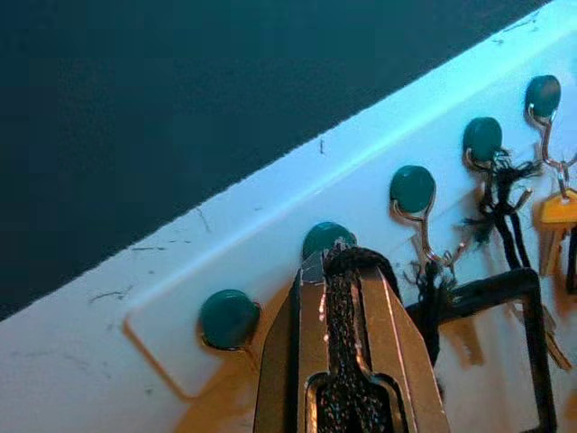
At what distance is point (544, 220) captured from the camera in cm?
18.6

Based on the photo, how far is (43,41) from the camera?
10.1cm

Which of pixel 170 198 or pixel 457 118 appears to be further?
pixel 457 118

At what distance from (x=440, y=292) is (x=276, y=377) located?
0.104 metres

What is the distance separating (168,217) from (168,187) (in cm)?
1.0

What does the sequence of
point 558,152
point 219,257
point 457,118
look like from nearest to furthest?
point 219,257
point 457,118
point 558,152

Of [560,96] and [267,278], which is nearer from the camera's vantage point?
[267,278]

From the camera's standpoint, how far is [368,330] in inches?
2.86

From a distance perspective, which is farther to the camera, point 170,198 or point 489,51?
point 489,51

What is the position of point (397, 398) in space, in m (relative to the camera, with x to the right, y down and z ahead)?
(0.018, 0.031, 0.062)

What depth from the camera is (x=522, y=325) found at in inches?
6.75

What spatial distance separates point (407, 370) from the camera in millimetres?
66

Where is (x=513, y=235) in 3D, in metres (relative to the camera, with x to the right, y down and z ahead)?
(0.107, 0.010, 0.172)

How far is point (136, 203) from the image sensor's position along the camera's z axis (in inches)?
4.55

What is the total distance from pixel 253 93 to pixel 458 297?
0.387 feet

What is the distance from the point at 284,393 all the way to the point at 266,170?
8.1 cm

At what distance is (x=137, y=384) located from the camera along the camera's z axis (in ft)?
0.402

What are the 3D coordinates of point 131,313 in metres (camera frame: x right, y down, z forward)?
(-0.051, 0.032, 0.119)

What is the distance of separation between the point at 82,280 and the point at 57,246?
13mm

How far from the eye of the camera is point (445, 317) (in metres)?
0.155

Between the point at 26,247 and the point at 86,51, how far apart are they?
0.060 meters

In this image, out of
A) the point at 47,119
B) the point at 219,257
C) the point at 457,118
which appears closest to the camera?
the point at 47,119

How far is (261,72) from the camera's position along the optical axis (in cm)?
12.5
